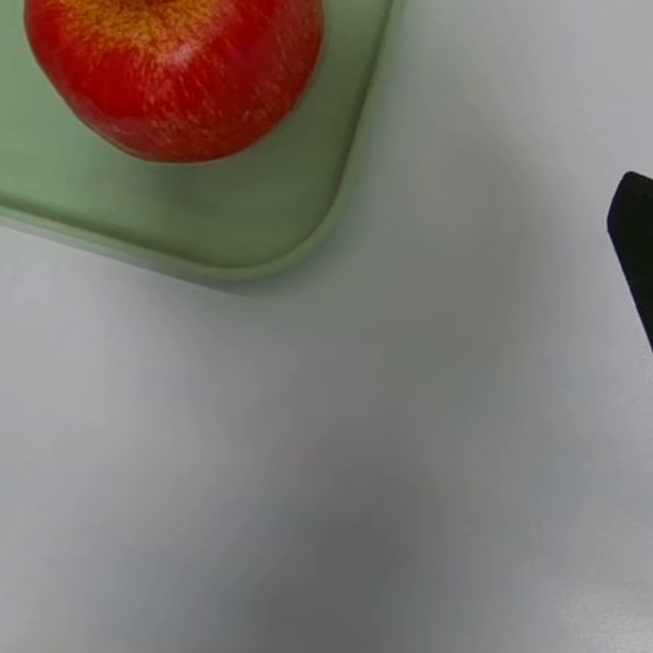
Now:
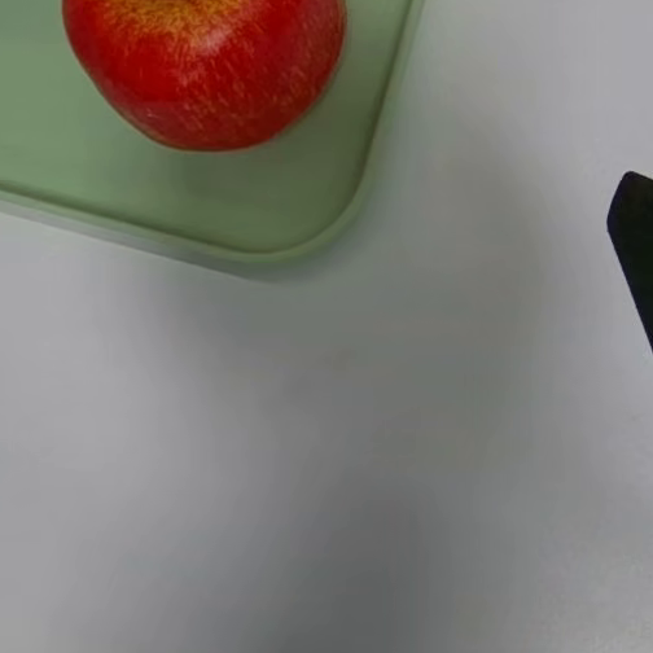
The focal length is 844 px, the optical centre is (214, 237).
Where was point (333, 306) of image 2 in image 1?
[308, 322]
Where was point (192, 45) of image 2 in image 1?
[159, 61]
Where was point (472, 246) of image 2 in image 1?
[451, 263]
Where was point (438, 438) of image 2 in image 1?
[414, 460]
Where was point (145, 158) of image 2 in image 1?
[116, 163]
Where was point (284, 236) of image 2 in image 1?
[258, 248]
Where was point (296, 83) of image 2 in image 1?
[270, 97]
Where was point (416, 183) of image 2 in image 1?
[395, 195]
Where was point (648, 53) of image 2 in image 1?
[636, 64]
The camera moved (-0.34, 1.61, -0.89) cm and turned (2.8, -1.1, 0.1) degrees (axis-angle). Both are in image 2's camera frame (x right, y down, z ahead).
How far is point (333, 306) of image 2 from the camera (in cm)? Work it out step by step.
In image 1: (308, 322)
Lens distortion: small
Corrected for the turn = (308, 322) rotated by (-2.8, 1.1, -0.1) degrees = (325, 364)
Disparity in y = 364 - 306 = 58 px
Pixels from centre = 364 - 237 = 127 px
Depth = (focal length * move down - pixels from centre * move ahead) / disparity = (844 * 1.61 - 127 * (-0.89)) / 58 = (1358.84 - (-113.03)) / 58 = 1471.87 / 58 = 25.4 cm
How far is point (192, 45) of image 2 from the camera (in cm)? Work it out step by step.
In image 1: (159, 61)
Lens distortion: small
Corrected for the turn = (159, 61) rotated by (-2.8, 1.1, -0.1) degrees = (175, 104)
Disparity in y = 104 - 45 = 59 px
Pixels from centre = 104 - 237 = -133 px
Depth = (focal length * move down - pixels from centre * move ahead) / disparity = (844 * 1.61 - (-133) * (-0.89)) / 59 = (1358.84 - 118.37) / 59 = 1240.47 / 59 = 21.0 cm
